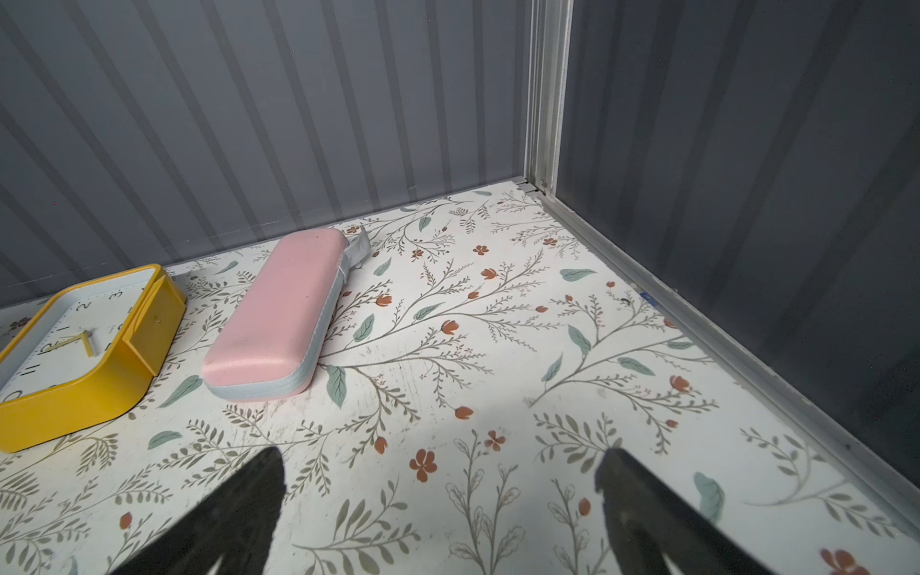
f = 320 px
Query: How far apart are the fingertips and the pale pink case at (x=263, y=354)? Report lengths in centimetres. Return JSON.
Result: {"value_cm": 18.1}
